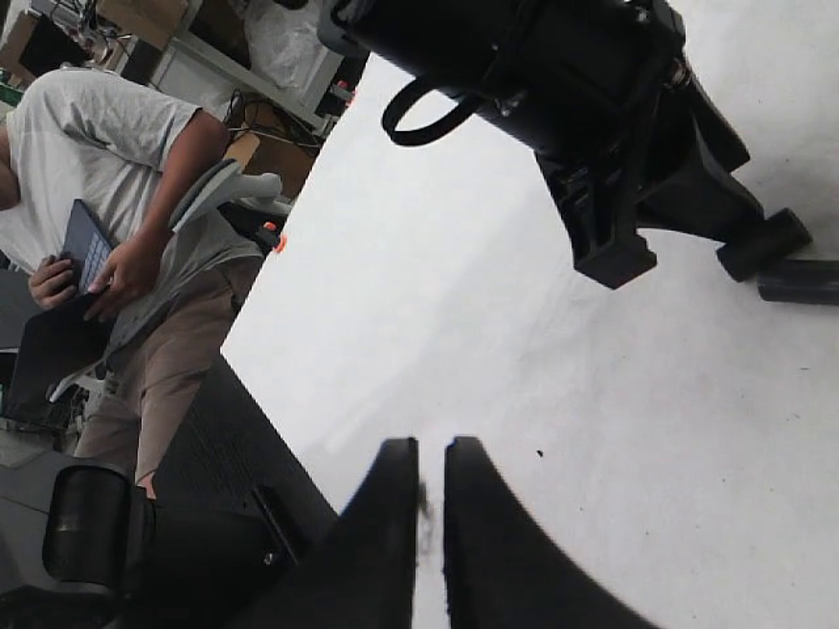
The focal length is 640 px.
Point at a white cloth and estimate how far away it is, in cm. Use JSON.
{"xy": [95, 134], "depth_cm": 110.1}
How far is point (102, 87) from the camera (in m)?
1.09
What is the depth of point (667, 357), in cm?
29.9
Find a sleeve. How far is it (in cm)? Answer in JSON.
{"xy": [95, 105], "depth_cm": 108.2}
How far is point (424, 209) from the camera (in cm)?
48.8
